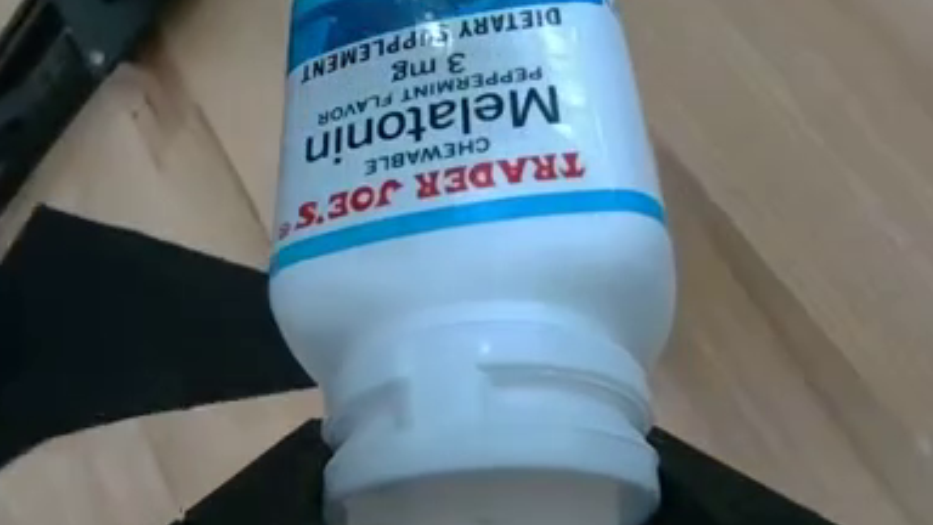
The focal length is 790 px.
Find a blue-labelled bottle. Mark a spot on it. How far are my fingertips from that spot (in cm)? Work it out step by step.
Where the fingertips would meet: at (485, 448), depth ≈ 10.9 cm
Blue-labelled bottle: at (465, 161), depth ≈ 9.1 cm
Ahead = object depth − fingertip depth = 9.1 − 10.9 = -1.8 cm
Right of the fingertips ≈ -0.4 cm
Down from the fingertips ≈ -3.6 cm
Distance = √(ahead² + right² + down²) = √((-1.8)² + (-0.4)² + (-3.6)²) = 4.0 cm
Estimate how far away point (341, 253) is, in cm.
9.1
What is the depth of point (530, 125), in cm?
9.1
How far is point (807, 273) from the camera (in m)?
0.233
